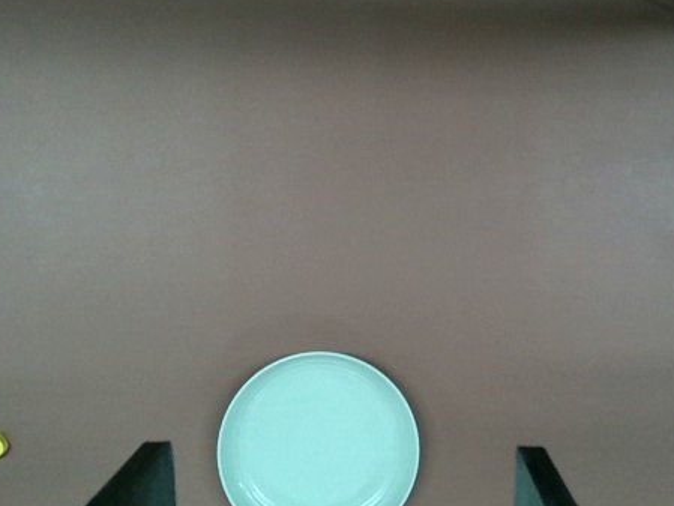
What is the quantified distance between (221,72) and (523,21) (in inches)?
12.63

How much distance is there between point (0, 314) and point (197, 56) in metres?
0.33

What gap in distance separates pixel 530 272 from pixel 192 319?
351 millimetres

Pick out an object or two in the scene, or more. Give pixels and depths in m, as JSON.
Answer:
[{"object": "green plate", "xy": [318, 452], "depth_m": 0.595}]

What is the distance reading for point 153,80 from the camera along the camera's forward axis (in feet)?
2.00

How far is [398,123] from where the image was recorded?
1.967 ft

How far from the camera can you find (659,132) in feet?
1.94

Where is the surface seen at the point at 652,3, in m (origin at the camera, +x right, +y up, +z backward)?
(0.340, 0.269, -0.592)

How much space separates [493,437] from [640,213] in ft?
0.93

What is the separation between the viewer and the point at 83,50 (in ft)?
2.00

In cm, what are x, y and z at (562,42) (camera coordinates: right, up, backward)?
(24.0, 22.4, -59.5)

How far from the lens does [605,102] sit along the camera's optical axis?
1.946 ft

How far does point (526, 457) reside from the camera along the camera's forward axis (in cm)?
13.9

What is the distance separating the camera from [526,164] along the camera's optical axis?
0.59 m

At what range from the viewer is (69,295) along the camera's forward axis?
610mm
